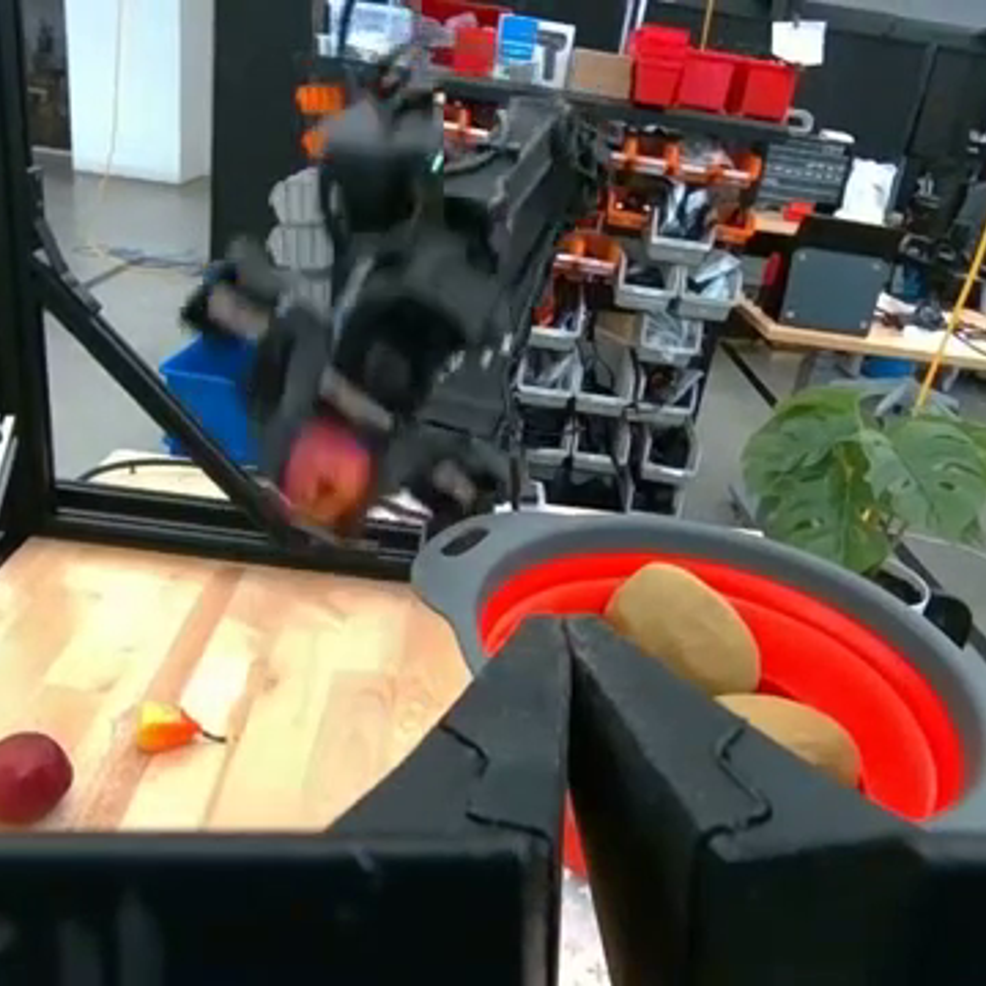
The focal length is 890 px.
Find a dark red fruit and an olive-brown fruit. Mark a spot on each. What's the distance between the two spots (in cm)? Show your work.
Dark red fruit: pixel (17, 779), depth ≈ 46.7 cm
Olive-brown fruit: pixel (669, 614), depth ≈ 37.6 cm
Offset across the image ≈ 34.0 cm
Depth offset = 46.7 − 37.6 = 9.1 cm
Distance = √(offset across the image² + depth offset²) = √(34.0² + 9.1²) = 35.2 cm
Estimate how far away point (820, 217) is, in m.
2.182
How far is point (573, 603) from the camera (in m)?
0.400
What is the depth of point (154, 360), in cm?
341.0
